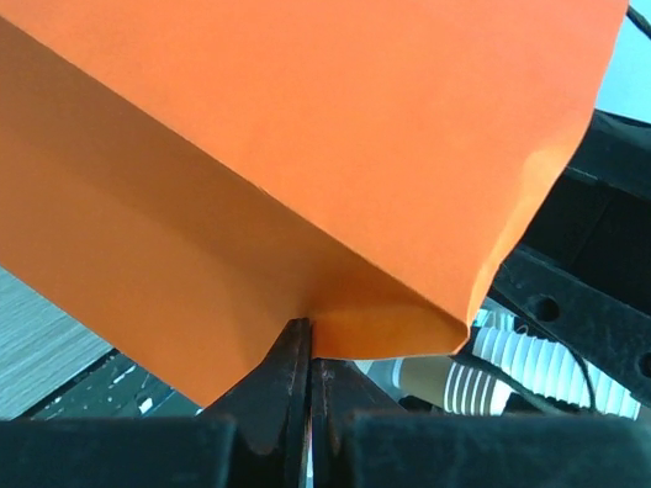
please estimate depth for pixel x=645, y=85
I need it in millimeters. about 679 mm
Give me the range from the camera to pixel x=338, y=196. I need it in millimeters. about 98 mm
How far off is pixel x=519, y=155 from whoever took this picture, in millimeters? about 110 mm
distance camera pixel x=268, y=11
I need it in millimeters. about 107 mm
